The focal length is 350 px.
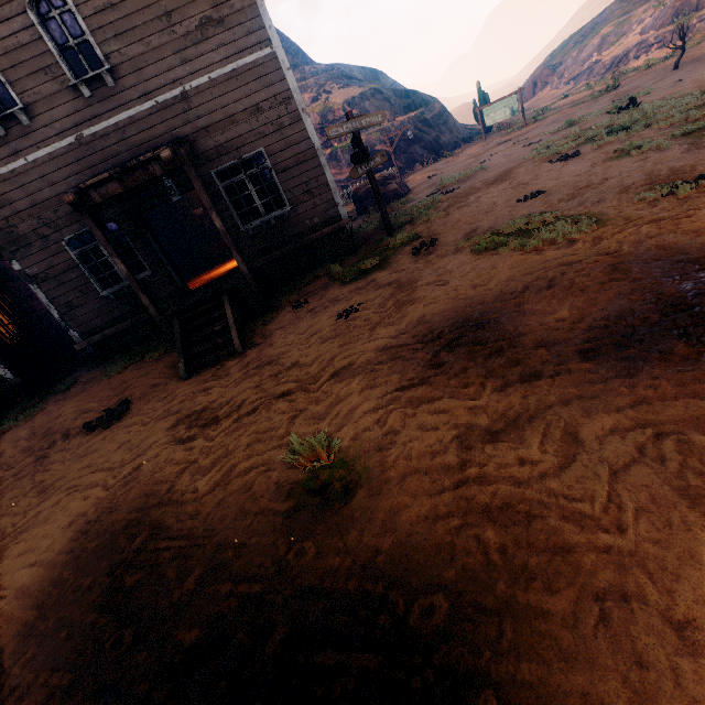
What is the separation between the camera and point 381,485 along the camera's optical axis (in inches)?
108

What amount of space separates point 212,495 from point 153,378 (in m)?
4.92

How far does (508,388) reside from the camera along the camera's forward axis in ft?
10.2

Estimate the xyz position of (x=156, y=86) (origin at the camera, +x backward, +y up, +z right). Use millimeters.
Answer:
(-7855, 5928, -4357)

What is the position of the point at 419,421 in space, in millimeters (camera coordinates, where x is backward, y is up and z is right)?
(-3162, -618, 598)

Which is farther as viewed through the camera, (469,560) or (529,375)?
(529,375)

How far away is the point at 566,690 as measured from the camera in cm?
145

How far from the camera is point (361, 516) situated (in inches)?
101

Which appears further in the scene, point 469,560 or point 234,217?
point 234,217

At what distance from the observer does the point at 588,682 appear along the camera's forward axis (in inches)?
56.8

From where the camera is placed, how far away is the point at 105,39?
7398 millimetres

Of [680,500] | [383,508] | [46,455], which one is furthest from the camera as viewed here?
[46,455]

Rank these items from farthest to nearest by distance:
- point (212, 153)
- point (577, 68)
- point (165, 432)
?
1. point (577, 68)
2. point (212, 153)
3. point (165, 432)

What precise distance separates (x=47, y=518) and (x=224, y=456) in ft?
8.19

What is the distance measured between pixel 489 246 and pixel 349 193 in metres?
18.8

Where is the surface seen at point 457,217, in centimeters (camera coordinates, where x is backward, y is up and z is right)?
(-903, 346, 270)

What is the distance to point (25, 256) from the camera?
8562mm

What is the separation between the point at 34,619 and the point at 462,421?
396cm

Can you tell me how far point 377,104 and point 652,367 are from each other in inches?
1307

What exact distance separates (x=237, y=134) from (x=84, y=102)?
3.20m

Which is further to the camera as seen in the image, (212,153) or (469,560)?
(212,153)

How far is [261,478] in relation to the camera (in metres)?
3.35

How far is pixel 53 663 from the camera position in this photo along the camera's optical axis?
2537 millimetres
